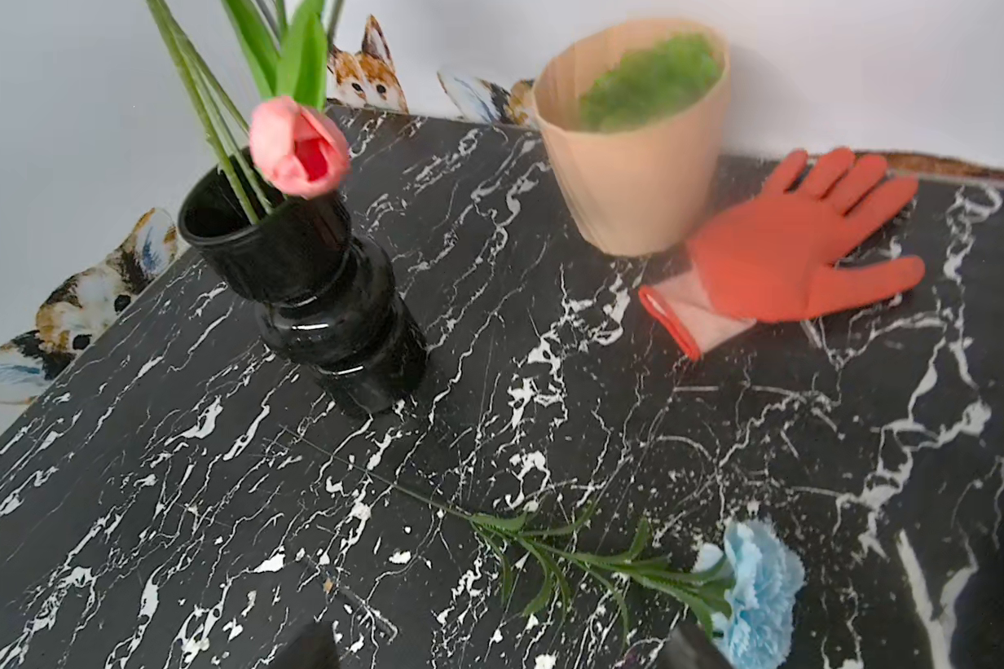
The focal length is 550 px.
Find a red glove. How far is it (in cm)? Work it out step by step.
Location: (764, 271)
Edge pixels: (762, 190), (803, 319)
Size in pixels = √((803 - 762)² + (319 - 190)²) = 135 px
Physical size ≈ 10.0 cm
Depth = focal length · physical size / size in pixels = 550 · 10.0 / 135 = 40.7 cm
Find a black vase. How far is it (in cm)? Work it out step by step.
Location: (319, 281)
Edge pixels: (258, 322), (363, 240)
Size in pixels = √((363 - 258)² + (322 - 240)²) = 133 px
Physical size ≈ 9.0 cm
Depth = focal length · physical size / size in pixels = 550 · 9.0 / 133 = 37.2 cm
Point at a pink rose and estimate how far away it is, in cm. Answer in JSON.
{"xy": [297, 142], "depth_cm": 19.0}
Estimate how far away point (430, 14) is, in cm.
59.5
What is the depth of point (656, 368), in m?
0.384
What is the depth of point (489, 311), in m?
0.459
